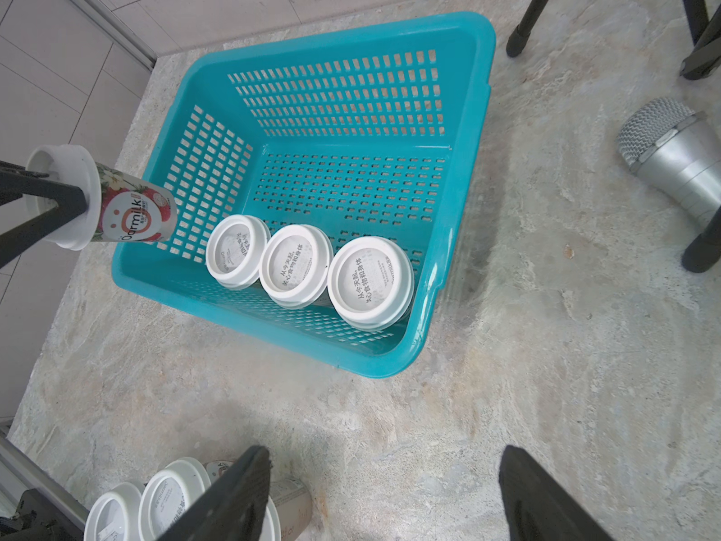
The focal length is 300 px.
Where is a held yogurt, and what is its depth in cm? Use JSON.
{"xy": [123, 216], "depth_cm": 25.3}
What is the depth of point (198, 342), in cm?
40.6
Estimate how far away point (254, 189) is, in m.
0.42
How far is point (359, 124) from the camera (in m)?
0.35
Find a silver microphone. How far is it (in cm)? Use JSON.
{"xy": [714, 178], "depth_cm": 21.0}
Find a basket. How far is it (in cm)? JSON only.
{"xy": [475, 117], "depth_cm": 21.1}
